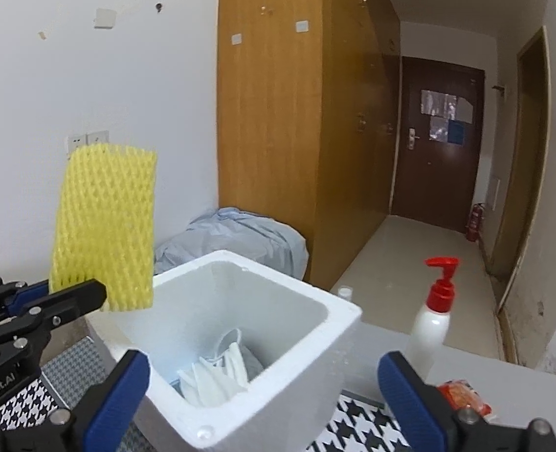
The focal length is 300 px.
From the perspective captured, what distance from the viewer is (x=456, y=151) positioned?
3049 millimetres

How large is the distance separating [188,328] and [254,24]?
148.6cm

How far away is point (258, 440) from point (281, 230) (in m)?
1.290

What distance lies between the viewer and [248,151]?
1.503 m

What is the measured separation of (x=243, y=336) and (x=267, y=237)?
1.062 meters

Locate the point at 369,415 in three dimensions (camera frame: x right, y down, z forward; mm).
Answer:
(114, 220, 292)

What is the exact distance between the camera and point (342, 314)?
0.229 m

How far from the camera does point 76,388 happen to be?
29.2 centimetres

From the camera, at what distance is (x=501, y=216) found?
2.187m

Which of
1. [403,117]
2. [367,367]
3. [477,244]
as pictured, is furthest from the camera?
[403,117]

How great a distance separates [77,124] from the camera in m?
0.875

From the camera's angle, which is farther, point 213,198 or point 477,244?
point 477,244

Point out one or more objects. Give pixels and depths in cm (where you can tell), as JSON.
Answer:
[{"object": "white foam box", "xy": [263, 406], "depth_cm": 14.4}, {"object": "bare grey table", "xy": [532, 386]}, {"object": "houndstooth mat", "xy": [366, 445], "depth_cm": 25.2}, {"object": "pump bottle", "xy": [431, 322], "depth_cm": 25.3}]

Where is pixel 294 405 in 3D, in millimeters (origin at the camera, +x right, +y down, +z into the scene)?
(13, 122, 178)

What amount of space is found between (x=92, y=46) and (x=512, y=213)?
9.821 ft

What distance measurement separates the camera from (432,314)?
25.6 centimetres

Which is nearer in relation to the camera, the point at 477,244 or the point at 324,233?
the point at 324,233

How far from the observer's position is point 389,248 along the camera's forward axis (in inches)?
105.91
